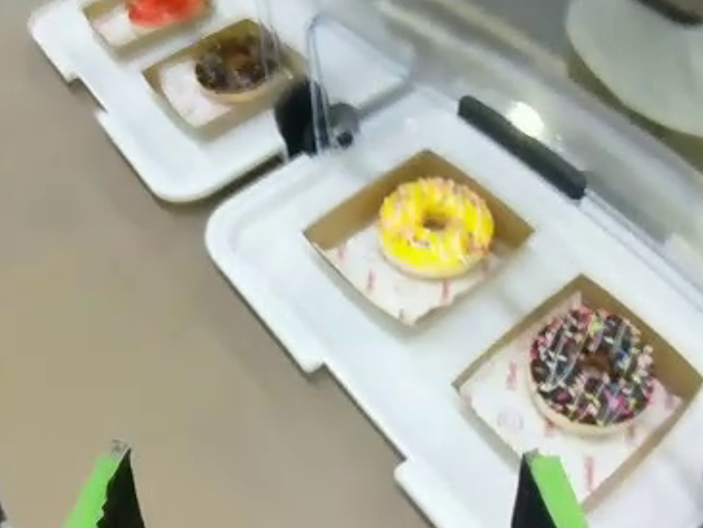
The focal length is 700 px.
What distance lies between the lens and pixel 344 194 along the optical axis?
0.61m

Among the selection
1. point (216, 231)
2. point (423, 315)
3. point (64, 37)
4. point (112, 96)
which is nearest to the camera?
point (423, 315)

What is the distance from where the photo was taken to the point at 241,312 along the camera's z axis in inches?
22.16

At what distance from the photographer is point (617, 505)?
0.44 metres

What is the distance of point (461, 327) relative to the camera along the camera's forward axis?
532mm

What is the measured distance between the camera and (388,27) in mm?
459

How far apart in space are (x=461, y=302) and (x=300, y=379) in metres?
0.14

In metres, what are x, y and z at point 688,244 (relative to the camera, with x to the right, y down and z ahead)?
(0.177, -0.011, 0.337)

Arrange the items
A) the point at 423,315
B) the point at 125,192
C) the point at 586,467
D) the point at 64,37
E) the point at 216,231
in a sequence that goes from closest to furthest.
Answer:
the point at 586,467 < the point at 423,315 < the point at 216,231 < the point at 125,192 < the point at 64,37

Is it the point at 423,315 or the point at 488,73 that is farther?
the point at 423,315

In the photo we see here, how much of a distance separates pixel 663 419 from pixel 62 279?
1.703 feet

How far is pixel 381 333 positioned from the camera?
0.54 metres

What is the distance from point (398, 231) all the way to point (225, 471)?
0.754 ft

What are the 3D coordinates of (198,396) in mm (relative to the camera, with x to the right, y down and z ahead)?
(-117, 102, 520)

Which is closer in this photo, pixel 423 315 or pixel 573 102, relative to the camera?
pixel 573 102

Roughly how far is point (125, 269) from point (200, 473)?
210 mm

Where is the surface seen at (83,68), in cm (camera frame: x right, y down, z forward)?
(-31.8, -23.7, 77.0)

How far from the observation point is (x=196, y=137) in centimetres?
68.7

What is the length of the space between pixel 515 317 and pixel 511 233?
72 mm

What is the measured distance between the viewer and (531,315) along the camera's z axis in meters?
0.50

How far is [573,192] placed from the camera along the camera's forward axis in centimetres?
35.6

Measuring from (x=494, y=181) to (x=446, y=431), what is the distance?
240mm

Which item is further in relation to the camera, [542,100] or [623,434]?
[623,434]
